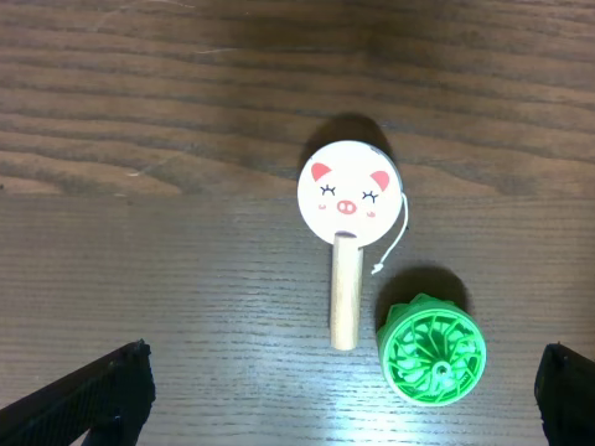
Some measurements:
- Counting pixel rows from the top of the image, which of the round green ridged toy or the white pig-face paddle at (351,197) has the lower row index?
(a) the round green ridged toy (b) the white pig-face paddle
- (b) the white pig-face paddle
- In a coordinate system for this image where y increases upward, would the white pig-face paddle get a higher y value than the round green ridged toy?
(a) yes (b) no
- (a) yes
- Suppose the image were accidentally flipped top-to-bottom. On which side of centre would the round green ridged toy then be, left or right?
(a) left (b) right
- (b) right
